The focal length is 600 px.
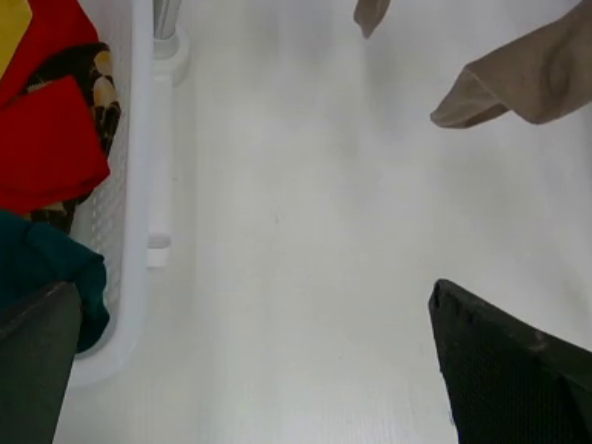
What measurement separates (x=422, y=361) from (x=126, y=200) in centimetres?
26.7

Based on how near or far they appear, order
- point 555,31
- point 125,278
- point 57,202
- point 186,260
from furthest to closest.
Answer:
point 186,260 → point 57,202 → point 125,278 → point 555,31

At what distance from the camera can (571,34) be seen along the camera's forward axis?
282 millimetres

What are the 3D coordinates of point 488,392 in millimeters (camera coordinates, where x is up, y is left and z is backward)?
(-32, -36, -116)

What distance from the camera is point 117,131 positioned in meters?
0.39

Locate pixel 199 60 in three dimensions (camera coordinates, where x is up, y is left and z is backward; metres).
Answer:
(0.139, 0.084, -0.513)

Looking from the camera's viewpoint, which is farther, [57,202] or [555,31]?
[57,202]

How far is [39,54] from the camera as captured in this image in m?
0.41

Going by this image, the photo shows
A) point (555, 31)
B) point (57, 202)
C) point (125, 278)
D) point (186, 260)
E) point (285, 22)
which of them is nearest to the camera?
point (555, 31)

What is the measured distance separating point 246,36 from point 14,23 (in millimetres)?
204

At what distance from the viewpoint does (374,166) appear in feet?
1.73

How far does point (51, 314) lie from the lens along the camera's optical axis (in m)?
0.12

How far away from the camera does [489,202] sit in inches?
21.66

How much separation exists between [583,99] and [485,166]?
0.29m

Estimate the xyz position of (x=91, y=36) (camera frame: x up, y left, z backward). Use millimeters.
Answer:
(146, 161, -458)

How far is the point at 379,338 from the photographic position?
475 mm

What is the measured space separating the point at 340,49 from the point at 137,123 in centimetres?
26.0

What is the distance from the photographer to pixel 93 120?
15.59 inches

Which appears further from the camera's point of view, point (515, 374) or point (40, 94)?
point (40, 94)

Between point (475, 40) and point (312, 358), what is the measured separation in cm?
36.4

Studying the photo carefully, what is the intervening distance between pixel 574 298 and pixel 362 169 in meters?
0.22

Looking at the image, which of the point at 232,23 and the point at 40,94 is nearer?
the point at 40,94

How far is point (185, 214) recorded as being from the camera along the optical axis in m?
0.46
